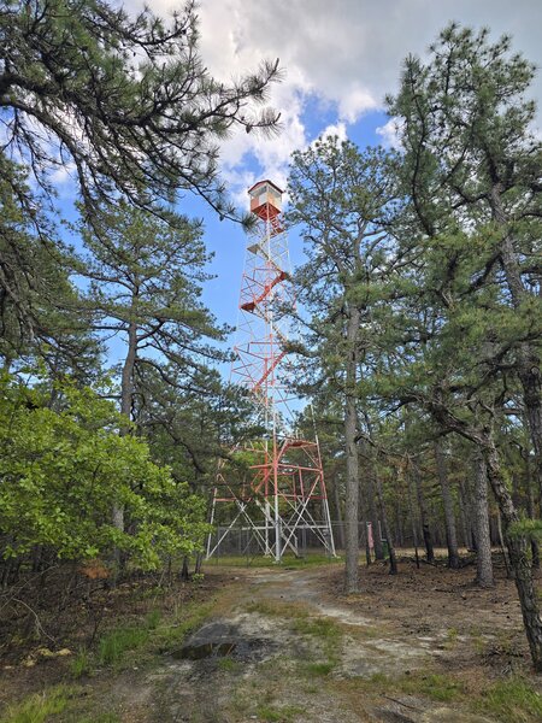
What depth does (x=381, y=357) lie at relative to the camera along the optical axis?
871cm

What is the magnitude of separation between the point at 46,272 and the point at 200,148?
3.82 meters

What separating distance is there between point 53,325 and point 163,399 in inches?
194

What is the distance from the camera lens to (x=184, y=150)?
13.5 ft

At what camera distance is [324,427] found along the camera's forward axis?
1727 centimetres

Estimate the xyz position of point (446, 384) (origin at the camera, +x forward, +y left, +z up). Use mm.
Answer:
(4902, -2000, -268)

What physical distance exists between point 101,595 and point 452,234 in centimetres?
960

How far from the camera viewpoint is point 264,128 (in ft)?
12.6

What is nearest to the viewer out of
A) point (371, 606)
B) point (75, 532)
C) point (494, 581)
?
point (75, 532)

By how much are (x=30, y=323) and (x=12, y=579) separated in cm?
539

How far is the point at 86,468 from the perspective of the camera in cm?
510

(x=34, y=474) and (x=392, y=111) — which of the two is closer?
(x=34, y=474)

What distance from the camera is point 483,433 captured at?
4.67 m

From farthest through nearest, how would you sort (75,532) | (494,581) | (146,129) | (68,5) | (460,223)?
(494,581) → (460,223) → (75,532) → (146,129) → (68,5)

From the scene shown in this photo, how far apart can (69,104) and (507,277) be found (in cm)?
648

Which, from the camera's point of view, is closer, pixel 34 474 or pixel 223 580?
pixel 34 474

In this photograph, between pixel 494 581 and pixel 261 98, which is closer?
pixel 261 98

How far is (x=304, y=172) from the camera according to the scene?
11.3m

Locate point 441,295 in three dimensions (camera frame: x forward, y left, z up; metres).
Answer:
(5.48, -2.18, 0.84)

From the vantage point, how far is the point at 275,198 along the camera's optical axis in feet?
61.8

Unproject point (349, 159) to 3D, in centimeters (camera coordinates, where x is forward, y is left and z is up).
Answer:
(1091, -200, 512)

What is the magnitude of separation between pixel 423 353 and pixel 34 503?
478 cm

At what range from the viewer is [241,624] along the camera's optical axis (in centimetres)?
738
